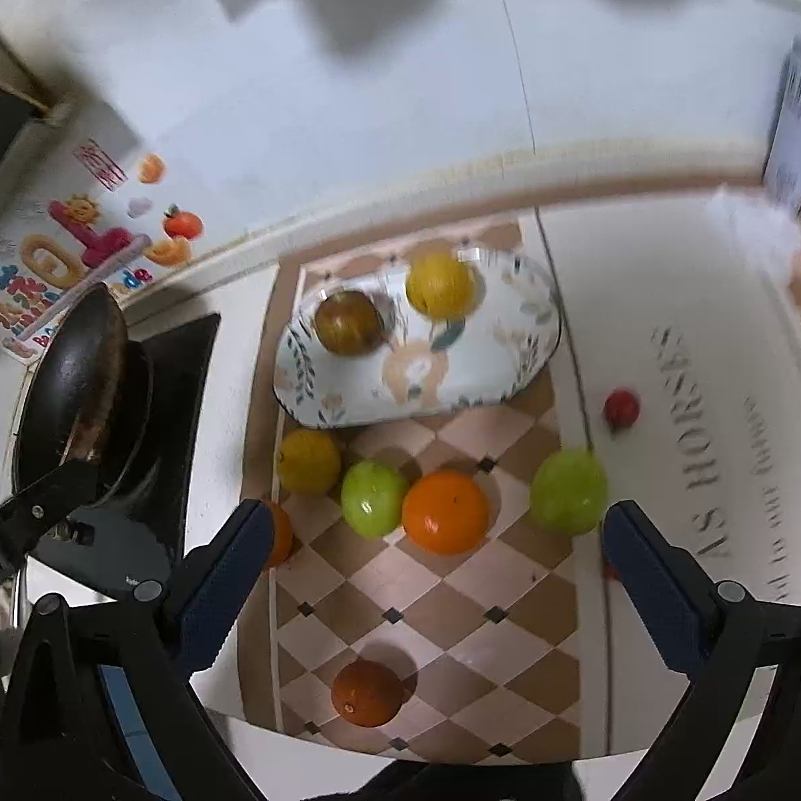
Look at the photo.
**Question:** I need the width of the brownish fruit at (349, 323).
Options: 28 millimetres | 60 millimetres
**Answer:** 60 millimetres

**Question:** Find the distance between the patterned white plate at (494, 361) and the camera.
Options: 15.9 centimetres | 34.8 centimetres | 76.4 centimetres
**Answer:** 34.8 centimetres

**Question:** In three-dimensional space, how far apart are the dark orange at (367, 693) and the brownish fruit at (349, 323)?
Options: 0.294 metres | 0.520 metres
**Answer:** 0.294 metres

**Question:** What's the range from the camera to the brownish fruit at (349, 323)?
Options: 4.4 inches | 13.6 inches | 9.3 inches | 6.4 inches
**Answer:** 13.6 inches

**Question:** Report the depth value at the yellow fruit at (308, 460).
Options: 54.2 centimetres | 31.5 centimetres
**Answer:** 31.5 centimetres

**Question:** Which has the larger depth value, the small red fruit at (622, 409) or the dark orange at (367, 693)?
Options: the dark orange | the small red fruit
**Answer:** the small red fruit

